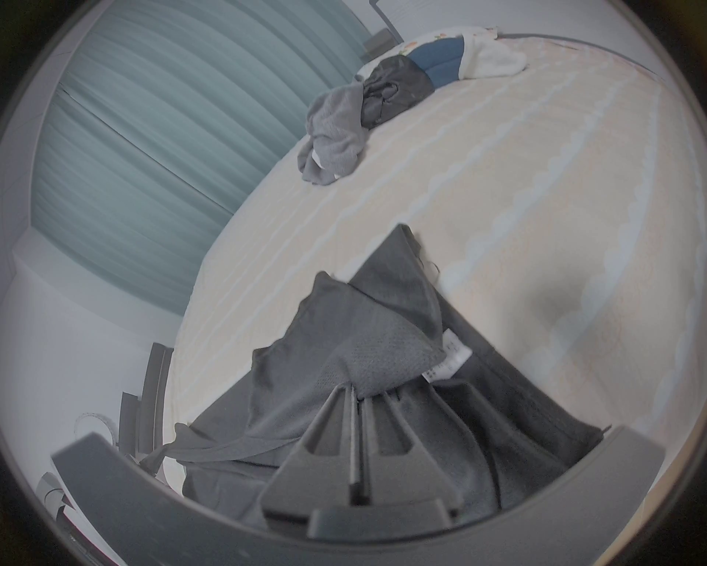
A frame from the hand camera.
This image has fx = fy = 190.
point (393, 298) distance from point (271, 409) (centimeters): 16
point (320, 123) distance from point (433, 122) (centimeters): 19
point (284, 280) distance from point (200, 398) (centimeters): 36
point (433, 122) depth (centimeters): 22
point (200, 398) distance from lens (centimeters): 31
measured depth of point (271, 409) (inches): 6
